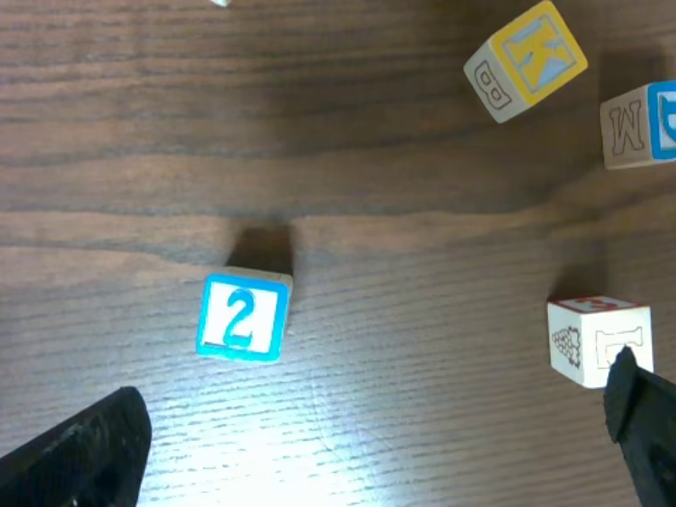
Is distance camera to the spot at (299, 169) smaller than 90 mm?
No
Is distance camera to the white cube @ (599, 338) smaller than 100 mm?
No
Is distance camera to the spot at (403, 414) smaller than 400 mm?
Yes
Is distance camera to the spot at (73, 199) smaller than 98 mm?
No
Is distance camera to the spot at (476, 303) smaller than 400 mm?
Yes
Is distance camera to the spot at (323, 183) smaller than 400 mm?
Yes
